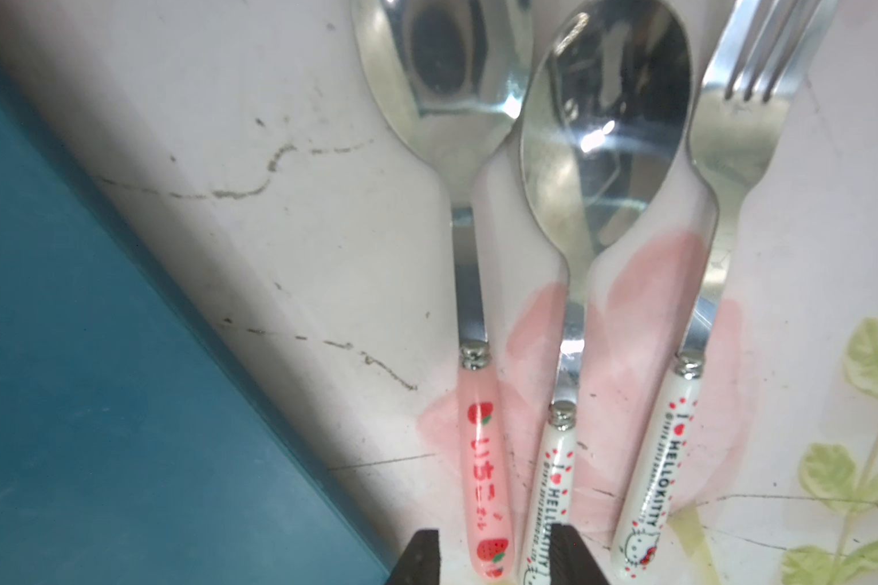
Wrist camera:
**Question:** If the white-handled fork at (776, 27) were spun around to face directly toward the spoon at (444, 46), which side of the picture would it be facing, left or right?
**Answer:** left

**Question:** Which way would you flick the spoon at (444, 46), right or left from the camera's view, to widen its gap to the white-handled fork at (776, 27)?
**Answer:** left

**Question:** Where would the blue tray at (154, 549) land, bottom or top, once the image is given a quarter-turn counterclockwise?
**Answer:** bottom

